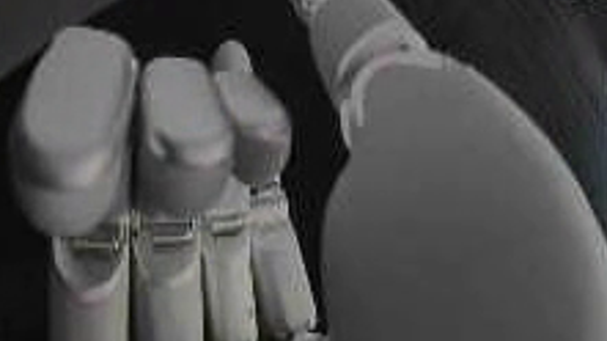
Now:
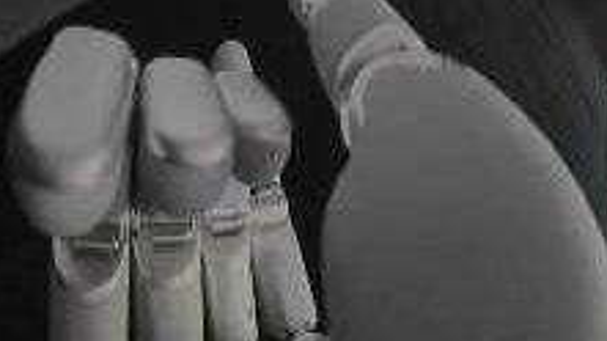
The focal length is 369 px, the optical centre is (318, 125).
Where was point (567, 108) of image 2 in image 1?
[570, 104]
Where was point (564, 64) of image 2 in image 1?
[567, 60]
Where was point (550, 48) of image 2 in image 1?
[553, 44]
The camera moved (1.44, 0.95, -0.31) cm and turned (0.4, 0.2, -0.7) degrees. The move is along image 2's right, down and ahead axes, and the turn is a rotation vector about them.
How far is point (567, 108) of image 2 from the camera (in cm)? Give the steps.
Same point in image 1: (570, 104)
Lens distortion: too large to triangulate
Estimated depth ≈ 168.4 cm
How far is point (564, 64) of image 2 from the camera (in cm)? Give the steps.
Same point in image 1: (567, 60)
Lens distortion: too large to triangulate
Estimated depth ≈ 181.9 cm
